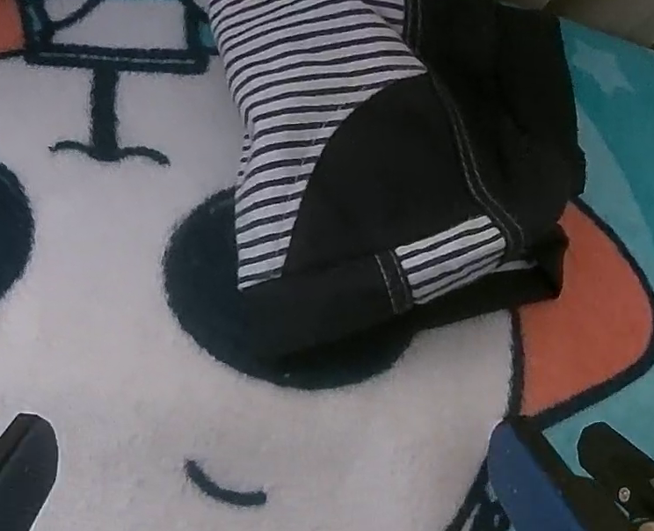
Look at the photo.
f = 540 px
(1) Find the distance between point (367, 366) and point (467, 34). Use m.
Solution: About 0.144 m.
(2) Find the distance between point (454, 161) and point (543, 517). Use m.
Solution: About 0.141 m.
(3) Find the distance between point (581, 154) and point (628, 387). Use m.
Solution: About 0.113 m.
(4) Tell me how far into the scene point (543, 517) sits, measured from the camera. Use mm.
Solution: Its depth is about 87 mm.
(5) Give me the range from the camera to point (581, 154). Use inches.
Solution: 8.6 in or so.
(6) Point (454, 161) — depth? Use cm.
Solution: Estimated at 19.9 cm.
